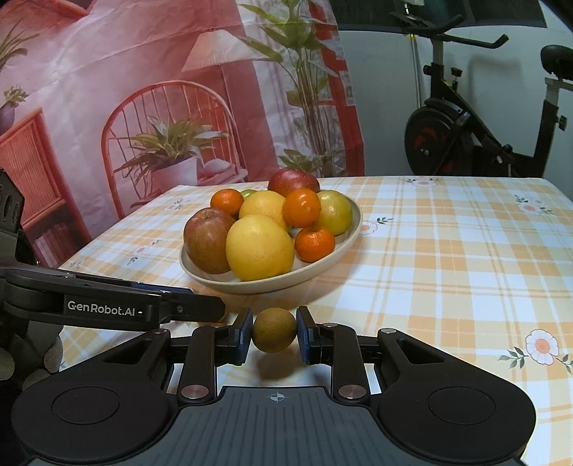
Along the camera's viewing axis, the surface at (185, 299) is 15.9 cm out.
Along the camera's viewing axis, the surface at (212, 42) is 60.3 cm out.
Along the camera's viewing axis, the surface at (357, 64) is 114.6 cm out.
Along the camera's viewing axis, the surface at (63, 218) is 60.0 cm out.
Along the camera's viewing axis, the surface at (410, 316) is 16.5 cm out.
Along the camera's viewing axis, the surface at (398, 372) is 6.1 cm out.
